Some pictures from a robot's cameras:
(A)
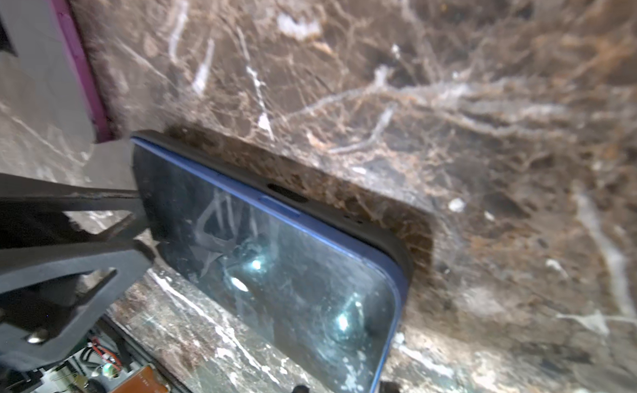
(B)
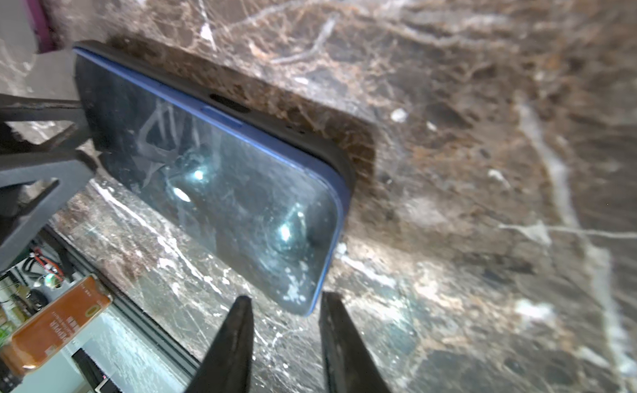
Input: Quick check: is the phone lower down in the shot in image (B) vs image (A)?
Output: no
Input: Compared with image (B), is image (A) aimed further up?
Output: yes
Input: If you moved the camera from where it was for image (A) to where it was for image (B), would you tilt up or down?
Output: down
